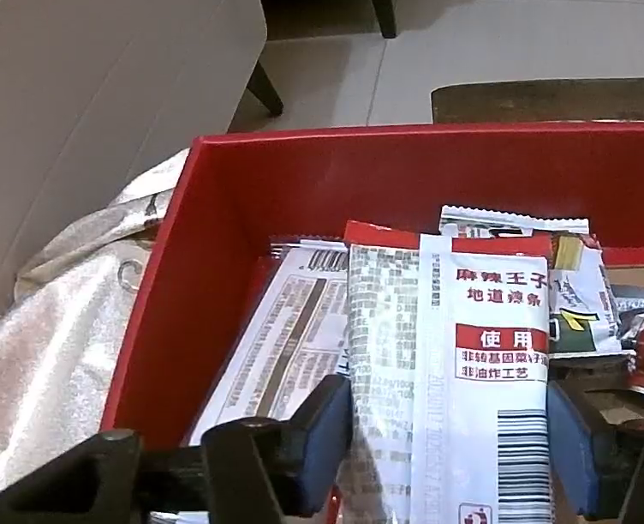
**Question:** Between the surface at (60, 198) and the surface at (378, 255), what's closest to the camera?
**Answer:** the surface at (378, 255)

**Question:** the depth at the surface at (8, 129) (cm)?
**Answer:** Somewhere near 31.2 cm.

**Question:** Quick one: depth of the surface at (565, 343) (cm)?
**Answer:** About 17.6 cm.

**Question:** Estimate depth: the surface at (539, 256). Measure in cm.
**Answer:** Approximately 16.3 cm.

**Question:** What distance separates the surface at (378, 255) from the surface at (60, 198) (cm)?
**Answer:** It's about 26.5 cm.

